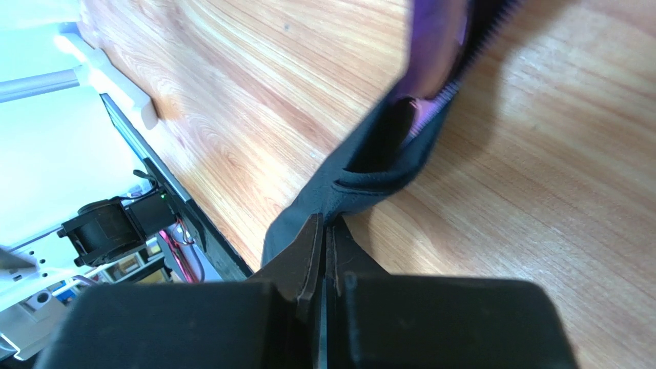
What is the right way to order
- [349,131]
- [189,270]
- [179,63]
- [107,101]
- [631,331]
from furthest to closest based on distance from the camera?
[189,270], [107,101], [179,63], [349,131], [631,331]

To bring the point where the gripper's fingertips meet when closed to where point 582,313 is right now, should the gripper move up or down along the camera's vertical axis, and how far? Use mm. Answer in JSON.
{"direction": "down", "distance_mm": 25}

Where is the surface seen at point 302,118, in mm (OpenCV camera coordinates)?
(-11, -34, 173)

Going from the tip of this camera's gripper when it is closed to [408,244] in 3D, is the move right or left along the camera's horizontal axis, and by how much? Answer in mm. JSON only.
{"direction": "right", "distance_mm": 40}

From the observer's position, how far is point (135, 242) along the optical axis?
502 millimetres

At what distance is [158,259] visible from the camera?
14.837 feet

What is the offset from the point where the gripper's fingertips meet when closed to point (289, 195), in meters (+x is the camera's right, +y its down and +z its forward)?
(-0.023, -0.009, 0.078)

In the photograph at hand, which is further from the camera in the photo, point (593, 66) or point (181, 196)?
point (181, 196)

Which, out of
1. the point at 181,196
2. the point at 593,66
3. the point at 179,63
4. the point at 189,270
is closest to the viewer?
the point at 593,66

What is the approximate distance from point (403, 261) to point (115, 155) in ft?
2.724

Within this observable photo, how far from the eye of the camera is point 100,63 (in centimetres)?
46.0

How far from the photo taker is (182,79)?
282 mm

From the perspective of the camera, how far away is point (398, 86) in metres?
0.113

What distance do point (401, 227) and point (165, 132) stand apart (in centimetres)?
35.8

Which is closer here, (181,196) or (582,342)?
(582,342)

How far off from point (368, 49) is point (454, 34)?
0.117ft

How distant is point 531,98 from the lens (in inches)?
3.46

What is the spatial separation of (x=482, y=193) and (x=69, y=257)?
21.20 inches

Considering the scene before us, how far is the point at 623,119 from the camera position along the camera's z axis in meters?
0.075

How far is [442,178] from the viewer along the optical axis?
12.3 centimetres

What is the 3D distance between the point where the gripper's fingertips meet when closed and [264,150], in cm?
9.3

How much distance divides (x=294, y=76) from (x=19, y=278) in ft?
1.652

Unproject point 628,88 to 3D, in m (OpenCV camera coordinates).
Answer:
(0.067, -0.021, 0.072)

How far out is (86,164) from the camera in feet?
2.476

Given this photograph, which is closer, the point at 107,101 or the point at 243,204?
the point at 243,204

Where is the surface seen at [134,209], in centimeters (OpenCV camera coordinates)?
(-29.6, 4.2, 51.4)

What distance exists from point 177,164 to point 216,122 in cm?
21.5
